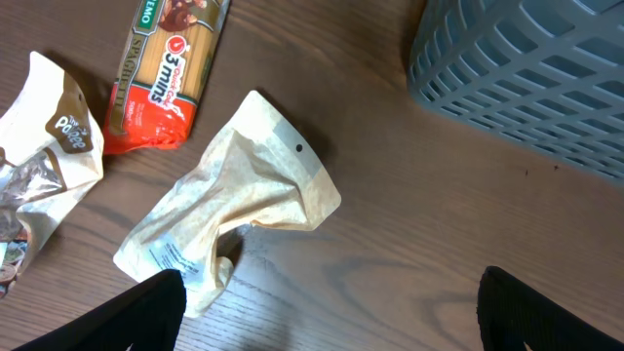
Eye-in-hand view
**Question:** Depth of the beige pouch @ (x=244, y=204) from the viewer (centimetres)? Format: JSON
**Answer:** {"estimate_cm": 29}

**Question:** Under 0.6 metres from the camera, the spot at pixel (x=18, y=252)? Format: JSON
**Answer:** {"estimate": true}

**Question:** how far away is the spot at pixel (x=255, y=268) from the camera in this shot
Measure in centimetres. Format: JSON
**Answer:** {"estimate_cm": 34}

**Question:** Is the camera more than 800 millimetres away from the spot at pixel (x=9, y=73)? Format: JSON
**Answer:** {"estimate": false}

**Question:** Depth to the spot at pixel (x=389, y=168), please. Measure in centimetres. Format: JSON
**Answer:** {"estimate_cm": 35}

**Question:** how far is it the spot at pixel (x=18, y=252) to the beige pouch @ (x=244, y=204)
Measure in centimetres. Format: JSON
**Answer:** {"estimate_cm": 21}

